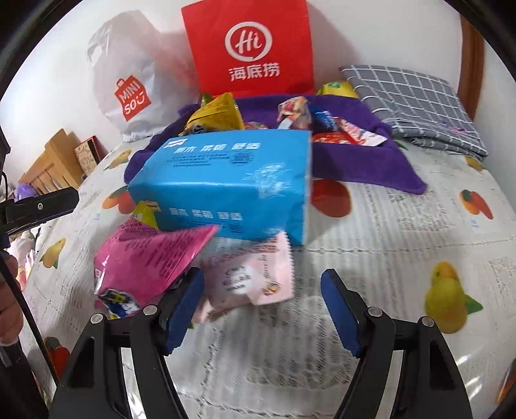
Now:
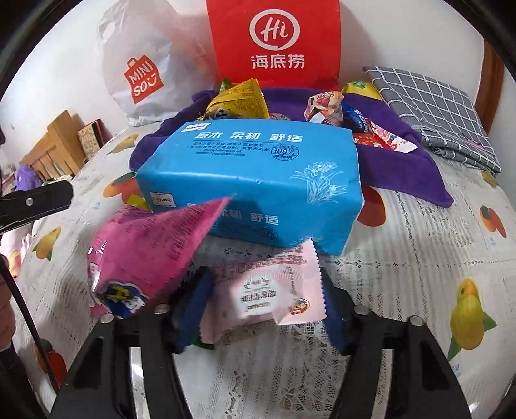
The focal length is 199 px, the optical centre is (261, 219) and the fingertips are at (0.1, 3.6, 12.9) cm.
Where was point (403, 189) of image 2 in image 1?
[371, 180]
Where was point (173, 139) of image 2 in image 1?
[157, 155]
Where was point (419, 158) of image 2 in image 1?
[386, 150]
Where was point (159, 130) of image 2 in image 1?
[148, 146]
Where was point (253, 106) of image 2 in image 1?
[228, 118]
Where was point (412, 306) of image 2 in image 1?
[378, 289]
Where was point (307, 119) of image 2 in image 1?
[277, 125]
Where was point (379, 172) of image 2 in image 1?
[345, 167]
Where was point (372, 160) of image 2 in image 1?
[337, 156]
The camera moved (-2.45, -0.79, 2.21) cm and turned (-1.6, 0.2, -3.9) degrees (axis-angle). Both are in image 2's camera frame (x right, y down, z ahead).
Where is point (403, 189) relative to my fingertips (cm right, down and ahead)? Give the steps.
In image 1: (371, 180)
Lens distortion: too large to triangulate
Depth by eye ~ 16.3 cm
Right of the camera ~ 14.4 cm
Down from the camera ~ -3.1 cm
From the fingertips = (right, down, depth) - fingertips = (14.4, -3.1, 16.3) - (0.1, 3.6, 12.9) = (14.3, -6.7, 3.4) cm
Between the fingers? no
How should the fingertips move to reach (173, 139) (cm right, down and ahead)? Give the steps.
In image 1: (157, 155)
Lens distortion: too large to triangulate
Depth by eye ~ 14.2 cm
Right of the camera ~ -7.2 cm
Down from the camera ~ -6.5 cm
From the fingertips = (right, down, depth) - fingertips = (-7.2, -6.5, 14.2) - (0.1, 3.6, 12.9) = (-7.3, -10.1, 1.3) cm
Between the fingers? no
